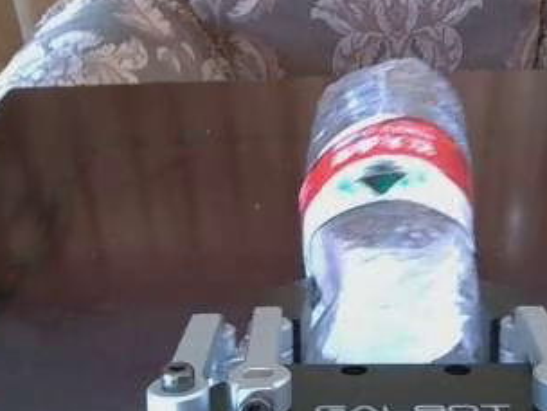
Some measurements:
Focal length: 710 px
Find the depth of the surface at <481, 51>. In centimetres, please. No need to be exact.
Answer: 129 centimetres
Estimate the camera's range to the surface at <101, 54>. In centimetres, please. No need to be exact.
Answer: 107 centimetres
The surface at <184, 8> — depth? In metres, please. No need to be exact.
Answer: 1.30 metres
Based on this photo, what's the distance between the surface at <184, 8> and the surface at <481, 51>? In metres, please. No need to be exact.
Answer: 0.56 metres
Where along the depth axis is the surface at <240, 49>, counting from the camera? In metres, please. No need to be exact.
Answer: 1.31 metres
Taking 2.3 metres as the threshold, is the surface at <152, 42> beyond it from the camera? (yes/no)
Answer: no
